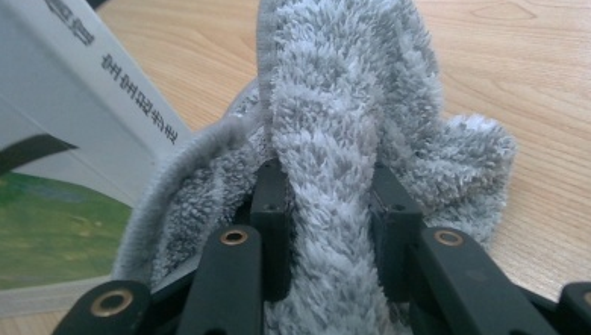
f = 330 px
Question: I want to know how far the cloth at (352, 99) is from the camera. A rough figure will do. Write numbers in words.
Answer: Eighty-five millimetres

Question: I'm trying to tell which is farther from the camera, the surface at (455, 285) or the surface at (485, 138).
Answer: The surface at (485, 138)

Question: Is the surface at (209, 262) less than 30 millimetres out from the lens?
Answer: No

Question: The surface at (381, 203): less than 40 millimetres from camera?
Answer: No

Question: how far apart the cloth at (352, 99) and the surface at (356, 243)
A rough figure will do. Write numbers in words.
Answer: Thirty-six millimetres

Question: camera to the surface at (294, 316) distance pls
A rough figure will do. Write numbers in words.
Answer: Seventy-six millimetres

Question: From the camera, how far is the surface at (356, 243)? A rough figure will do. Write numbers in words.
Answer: Seventy-nine millimetres

